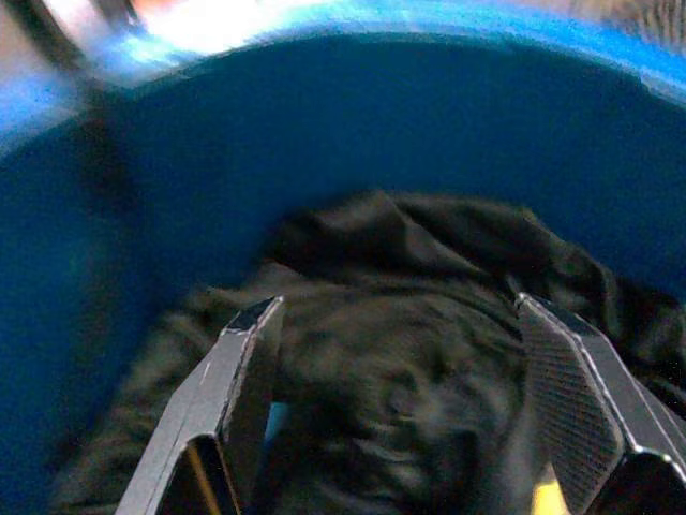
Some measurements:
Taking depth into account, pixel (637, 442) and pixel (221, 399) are 6 cm apart.
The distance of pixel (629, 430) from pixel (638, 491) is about 1 cm.
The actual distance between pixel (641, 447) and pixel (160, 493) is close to 7 cm.
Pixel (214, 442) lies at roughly 7 cm from the camera.
